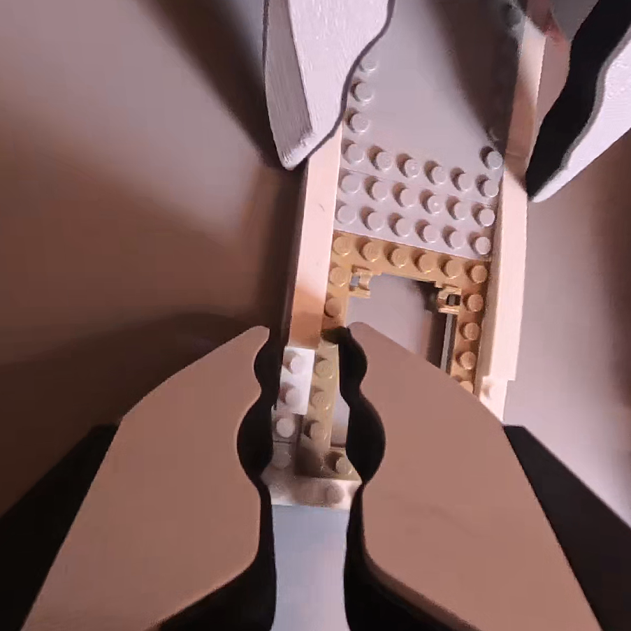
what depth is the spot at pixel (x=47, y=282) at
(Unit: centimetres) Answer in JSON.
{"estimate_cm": 13.5}

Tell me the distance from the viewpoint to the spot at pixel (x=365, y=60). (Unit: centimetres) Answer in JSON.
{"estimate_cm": 15.6}

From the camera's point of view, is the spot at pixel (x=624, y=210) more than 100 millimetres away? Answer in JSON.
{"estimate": true}

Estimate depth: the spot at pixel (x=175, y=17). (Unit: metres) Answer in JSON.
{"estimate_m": 0.147}

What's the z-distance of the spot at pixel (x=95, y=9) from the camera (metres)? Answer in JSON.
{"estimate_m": 0.142}

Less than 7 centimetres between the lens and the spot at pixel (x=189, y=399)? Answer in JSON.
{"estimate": false}

